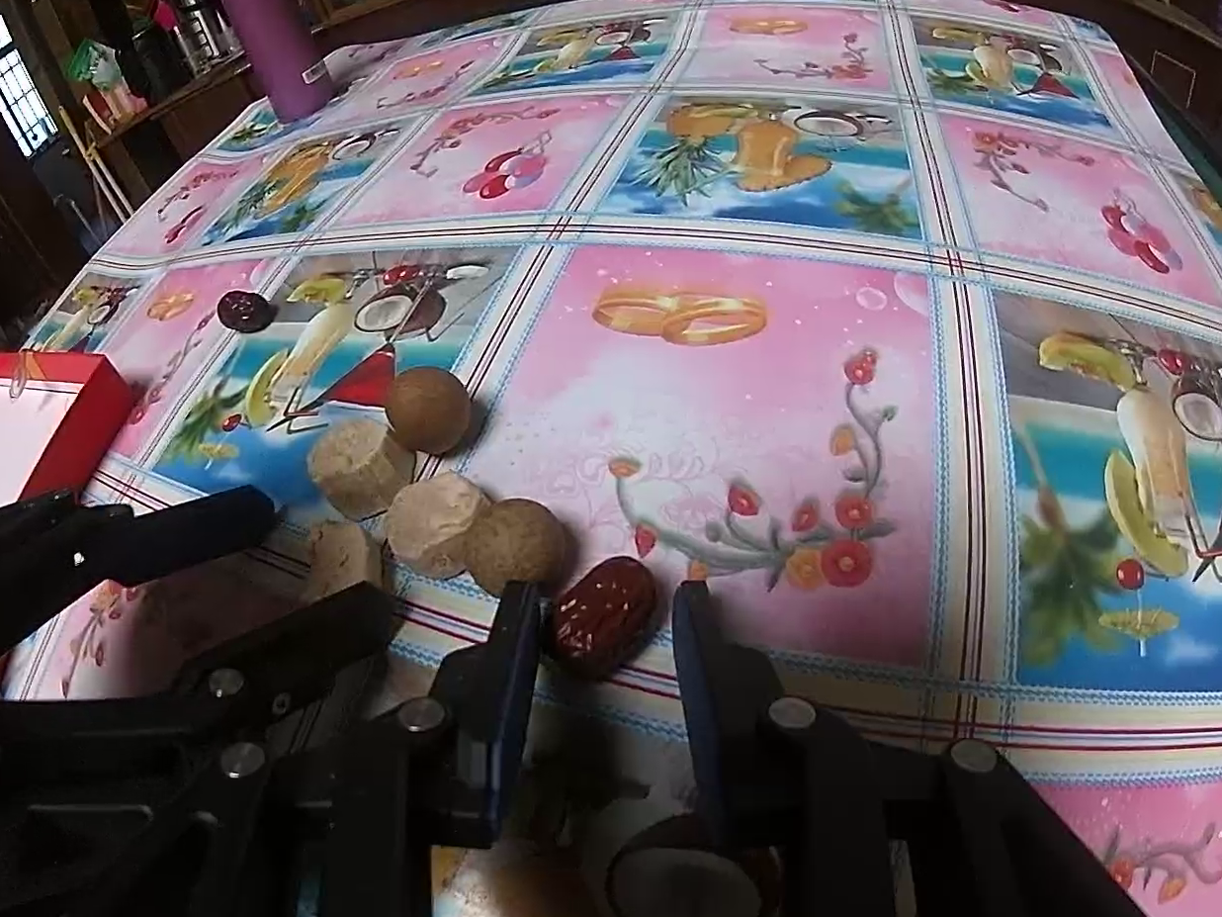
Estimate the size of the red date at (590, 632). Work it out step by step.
Actual size ≈ 2.7 cm
Opposite edges: (555, 662), (655, 578)
Size in the image = √((655 − 555)² + (662 − 578)²) = 131 px
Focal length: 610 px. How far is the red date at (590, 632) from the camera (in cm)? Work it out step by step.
Depth = focal length × actual size ÷ size in the image = 610 × 2.7 ÷ 131 = 12.6 cm
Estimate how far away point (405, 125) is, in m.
0.341
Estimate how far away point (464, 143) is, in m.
0.299
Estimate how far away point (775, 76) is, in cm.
28.9
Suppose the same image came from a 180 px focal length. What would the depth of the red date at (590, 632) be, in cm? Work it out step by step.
Depth = focal length × actual size ÷ size in the image = 180 × 2.7 ÷ 131 = 3.7 cm
